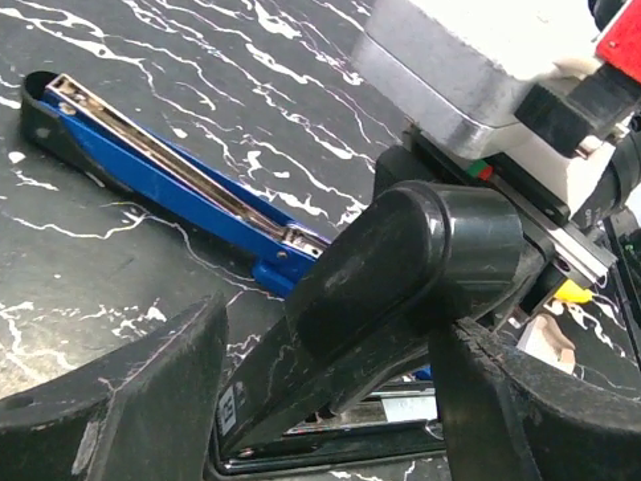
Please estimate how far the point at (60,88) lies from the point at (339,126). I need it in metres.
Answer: About 0.213 m apart.
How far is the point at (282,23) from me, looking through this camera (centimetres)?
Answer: About 43.9 cm from the camera.
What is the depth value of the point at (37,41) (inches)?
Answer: It's about 11.2 in away.
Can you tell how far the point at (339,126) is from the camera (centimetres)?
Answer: The camera is 40.2 cm from the point at (339,126).
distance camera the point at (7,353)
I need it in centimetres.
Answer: 19.7 cm.
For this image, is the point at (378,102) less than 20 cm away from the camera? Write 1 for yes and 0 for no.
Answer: 0
